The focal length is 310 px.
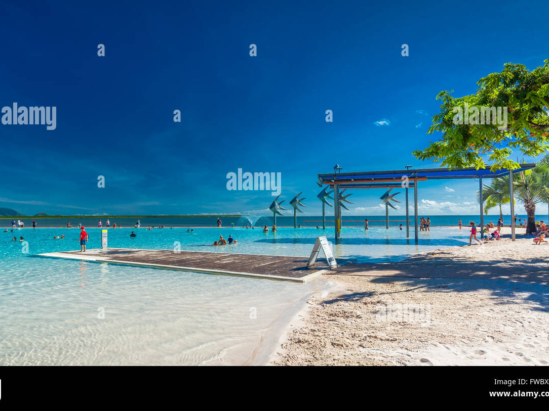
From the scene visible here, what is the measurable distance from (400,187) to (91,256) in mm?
24533

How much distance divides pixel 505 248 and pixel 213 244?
1964cm

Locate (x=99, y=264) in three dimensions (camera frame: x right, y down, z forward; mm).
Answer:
(-8834, 2951, 15001)

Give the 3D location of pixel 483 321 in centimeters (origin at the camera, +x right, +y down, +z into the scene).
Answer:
(381, 213, 595)

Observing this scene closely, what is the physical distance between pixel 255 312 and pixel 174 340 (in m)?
2.27

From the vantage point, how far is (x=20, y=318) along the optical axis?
677 centimetres

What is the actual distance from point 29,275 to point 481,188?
3023cm

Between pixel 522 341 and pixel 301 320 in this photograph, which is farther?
pixel 301 320

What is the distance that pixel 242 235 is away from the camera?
132 ft

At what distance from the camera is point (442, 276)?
1072cm

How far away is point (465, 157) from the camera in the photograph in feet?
46.0

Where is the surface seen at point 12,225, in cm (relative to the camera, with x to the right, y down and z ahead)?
(-4853, 366, 5426)

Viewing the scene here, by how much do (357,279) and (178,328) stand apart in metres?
6.54

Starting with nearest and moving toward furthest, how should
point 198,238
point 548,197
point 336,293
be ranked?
point 336,293
point 548,197
point 198,238

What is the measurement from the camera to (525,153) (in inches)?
592

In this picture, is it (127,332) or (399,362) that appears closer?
(399,362)

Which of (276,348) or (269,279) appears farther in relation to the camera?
(269,279)

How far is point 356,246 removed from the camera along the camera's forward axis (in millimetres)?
23651

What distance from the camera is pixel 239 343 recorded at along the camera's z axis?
212 inches

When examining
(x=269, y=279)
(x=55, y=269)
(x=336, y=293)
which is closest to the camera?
(x=336, y=293)

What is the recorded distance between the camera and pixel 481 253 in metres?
16.7
